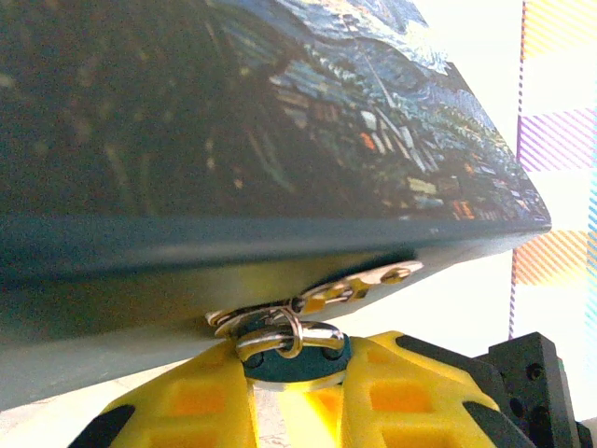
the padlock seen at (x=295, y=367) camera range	0.081 m.
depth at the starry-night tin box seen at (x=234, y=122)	0.053 m.
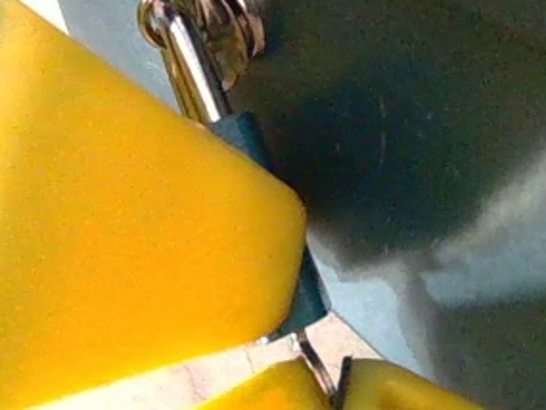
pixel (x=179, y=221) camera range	0.068 m.
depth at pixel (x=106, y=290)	0.064 m.
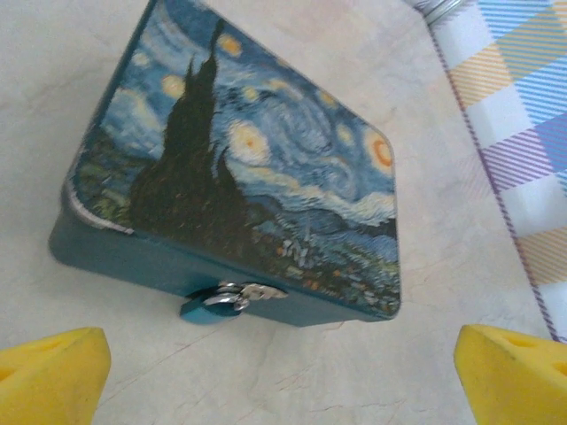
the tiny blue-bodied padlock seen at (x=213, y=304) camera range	0.174 m.
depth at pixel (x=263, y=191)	0.158 m.
